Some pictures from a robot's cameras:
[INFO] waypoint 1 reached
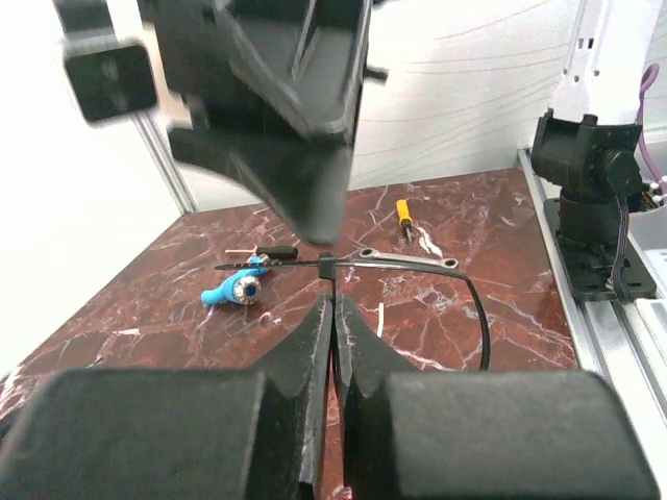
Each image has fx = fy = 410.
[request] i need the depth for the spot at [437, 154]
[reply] 0.756 meters.
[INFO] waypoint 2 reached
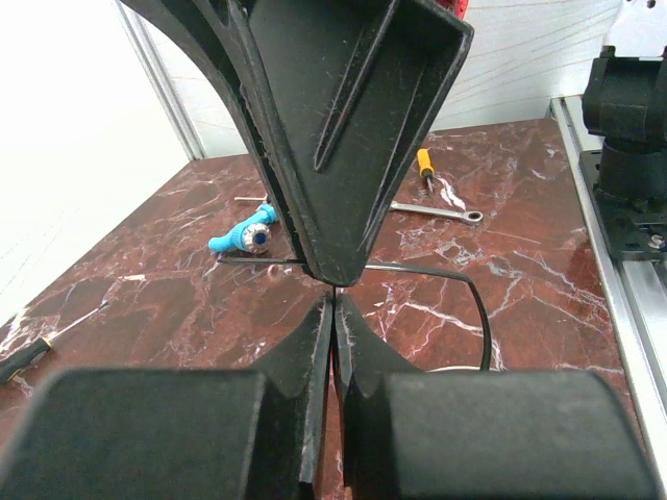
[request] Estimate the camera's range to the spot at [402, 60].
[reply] 0.116 meters.
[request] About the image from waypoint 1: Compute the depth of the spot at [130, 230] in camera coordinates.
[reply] 0.816 meters.
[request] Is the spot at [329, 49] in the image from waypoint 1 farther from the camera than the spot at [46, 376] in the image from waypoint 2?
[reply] Nope.
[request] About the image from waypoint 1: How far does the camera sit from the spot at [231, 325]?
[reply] 0.514 meters.
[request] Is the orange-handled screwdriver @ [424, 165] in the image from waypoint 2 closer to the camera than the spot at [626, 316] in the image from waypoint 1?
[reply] Nope.
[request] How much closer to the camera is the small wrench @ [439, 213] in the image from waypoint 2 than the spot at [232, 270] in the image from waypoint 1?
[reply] 0.155 meters.
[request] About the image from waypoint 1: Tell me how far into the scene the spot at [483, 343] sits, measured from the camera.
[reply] 0.377 meters.
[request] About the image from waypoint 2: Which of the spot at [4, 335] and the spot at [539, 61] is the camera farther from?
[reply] The spot at [539, 61].
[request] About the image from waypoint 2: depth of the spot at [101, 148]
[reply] 0.712 meters.
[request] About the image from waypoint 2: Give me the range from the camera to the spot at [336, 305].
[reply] 0.133 meters.
